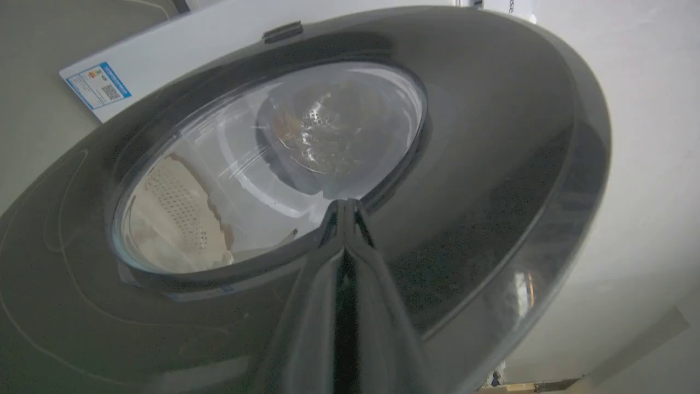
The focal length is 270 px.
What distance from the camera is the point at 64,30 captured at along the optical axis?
1.604 ft

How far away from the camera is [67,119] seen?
48.6cm

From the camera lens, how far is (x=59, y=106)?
0.473 meters

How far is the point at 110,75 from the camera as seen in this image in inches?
20.09

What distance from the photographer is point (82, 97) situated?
51.4 cm

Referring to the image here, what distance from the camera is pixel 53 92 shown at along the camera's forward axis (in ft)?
1.526

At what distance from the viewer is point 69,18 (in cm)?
50.0
